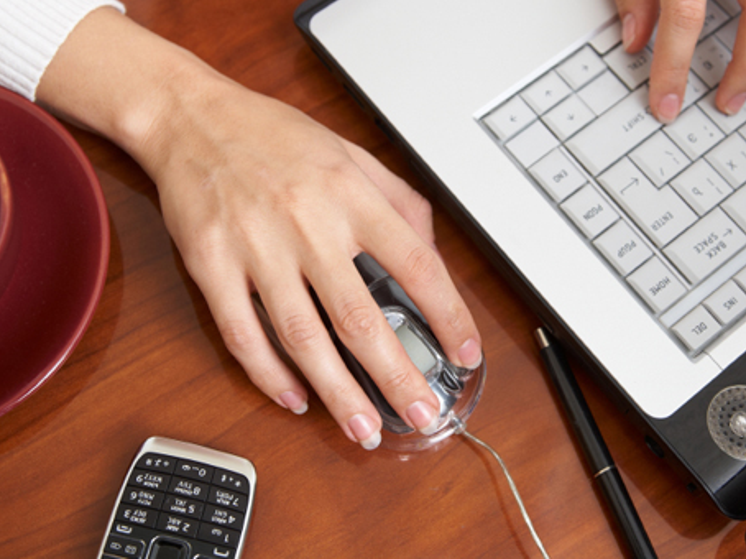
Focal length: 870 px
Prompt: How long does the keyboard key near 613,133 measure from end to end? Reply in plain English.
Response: The maximum extent of the keyboard key near 613,133 is roughly 3.5 cm.

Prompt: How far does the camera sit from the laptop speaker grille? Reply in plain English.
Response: The distance from the camera to the laptop speaker grille is 33.5 cm.

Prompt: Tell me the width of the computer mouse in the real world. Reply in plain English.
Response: Side to side, the width of the computer mouse is about 4.9 cm.

